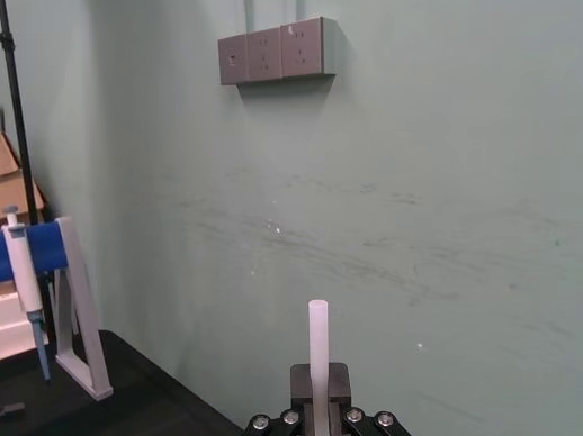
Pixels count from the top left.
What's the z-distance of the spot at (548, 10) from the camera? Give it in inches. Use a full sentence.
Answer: The z-distance from the camera to the spot at (548, 10) is 19.9 inches.
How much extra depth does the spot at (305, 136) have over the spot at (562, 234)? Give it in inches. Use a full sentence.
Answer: Seen from the camera, the spot at (305, 136) lies further off than the spot at (562, 234) by about 10.3 inches.
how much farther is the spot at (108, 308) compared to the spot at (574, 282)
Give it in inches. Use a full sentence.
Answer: Seen from the camera, the spot at (108, 308) lies further off than the spot at (574, 282) by about 42.0 inches.
